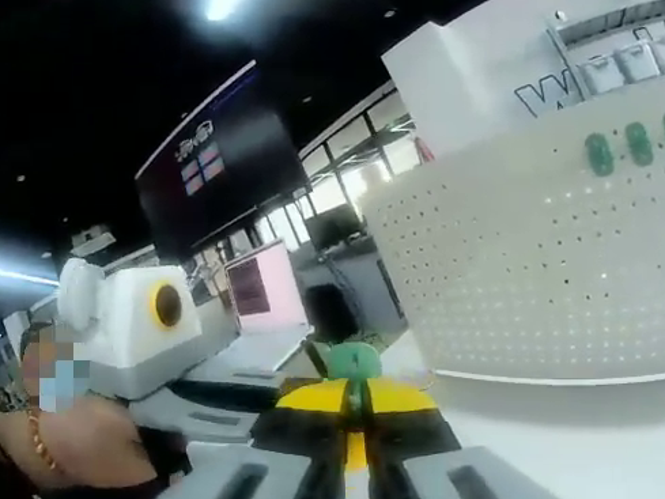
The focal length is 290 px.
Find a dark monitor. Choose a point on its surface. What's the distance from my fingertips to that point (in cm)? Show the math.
Where the fingertips would meet: at (377, 361), depth ~ 12.8 cm
Dark monitor: at (332, 226), depth ~ 319.2 cm
Ahead = object depth - fingertip depth = 319.2 - 12.8 = 306.4 cm
Right of the fingertips ~ -24.4 cm
Down from the fingertips ~ -25.4 cm
Straight-line distance = sqrt(ahead**2 + right**2 + down**2) = sqrt(306.4**2 + (-24.4)**2 + (-25.4)**2) = 308.4 cm
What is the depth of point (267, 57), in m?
2.241
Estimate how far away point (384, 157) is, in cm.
411.4
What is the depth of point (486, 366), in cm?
41.3
